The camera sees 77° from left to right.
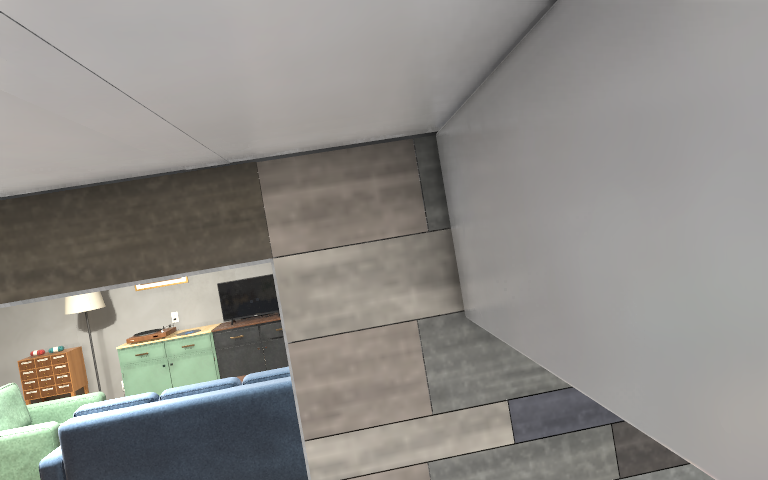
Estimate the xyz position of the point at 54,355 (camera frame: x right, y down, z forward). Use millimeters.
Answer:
(-3566, 1250, 5240)

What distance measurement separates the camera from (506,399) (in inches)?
14.90

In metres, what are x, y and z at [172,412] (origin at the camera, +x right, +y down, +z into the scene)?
(-1.270, 1.036, 2.908)

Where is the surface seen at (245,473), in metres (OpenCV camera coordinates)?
(-0.842, 1.420, 2.944)

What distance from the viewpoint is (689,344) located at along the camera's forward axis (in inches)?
4.88

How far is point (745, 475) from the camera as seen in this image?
112 millimetres

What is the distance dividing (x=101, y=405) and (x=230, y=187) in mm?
3293

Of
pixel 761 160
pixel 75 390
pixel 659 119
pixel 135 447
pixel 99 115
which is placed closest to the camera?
pixel 761 160

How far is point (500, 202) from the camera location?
24.9cm

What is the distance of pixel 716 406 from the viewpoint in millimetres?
118

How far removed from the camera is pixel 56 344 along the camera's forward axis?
5.541 m

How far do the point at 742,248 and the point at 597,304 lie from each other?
0.224 ft

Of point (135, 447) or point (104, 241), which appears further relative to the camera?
point (135, 447)

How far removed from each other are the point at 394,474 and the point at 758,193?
34.0cm

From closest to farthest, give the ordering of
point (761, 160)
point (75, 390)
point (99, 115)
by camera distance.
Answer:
point (761, 160), point (99, 115), point (75, 390)

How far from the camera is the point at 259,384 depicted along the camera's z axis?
301.9 centimetres

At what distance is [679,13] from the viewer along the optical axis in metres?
0.109

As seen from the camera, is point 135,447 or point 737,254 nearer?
point 737,254

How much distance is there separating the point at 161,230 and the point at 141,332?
5.762 metres

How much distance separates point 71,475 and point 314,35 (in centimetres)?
357.1

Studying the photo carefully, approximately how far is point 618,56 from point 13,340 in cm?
696.4

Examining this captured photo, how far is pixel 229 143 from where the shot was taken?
299 millimetres

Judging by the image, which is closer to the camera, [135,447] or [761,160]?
[761,160]
